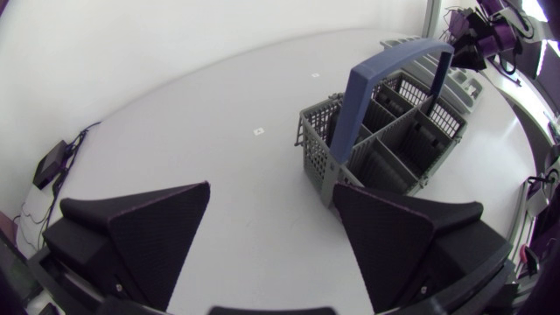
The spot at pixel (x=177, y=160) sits 35.8 centimetres from the camera.
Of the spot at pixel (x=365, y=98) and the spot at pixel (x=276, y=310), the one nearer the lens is the spot at pixel (x=365, y=98).
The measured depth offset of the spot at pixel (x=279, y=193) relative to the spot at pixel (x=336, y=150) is 11.7 centimetres.
